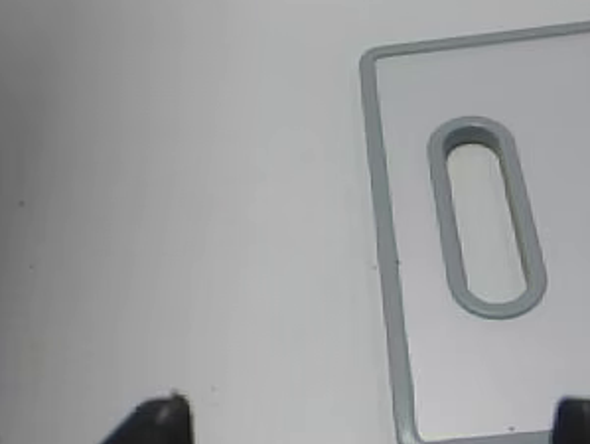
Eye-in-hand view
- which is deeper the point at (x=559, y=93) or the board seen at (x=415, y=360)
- the point at (x=559, y=93)
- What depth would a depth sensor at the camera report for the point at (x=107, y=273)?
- 0.421 m
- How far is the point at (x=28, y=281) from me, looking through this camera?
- 0.424 m
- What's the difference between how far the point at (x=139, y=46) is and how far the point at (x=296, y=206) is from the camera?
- 0.078 m
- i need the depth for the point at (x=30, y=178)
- 0.460 m
